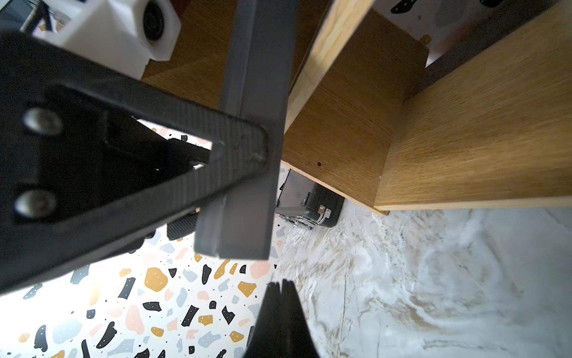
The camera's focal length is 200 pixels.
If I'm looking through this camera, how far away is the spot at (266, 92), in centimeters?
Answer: Looks like 7.8 centimeters.
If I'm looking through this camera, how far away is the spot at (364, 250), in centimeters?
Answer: Looks like 26.6 centimeters.
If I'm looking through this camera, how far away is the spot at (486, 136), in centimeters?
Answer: Looks like 15.8 centimeters.
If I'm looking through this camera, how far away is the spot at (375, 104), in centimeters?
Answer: Looks like 26.4 centimeters.
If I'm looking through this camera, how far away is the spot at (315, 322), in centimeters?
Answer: Looks like 30.1 centimeters.
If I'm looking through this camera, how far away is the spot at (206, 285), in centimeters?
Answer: Looks like 59.7 centimeters.
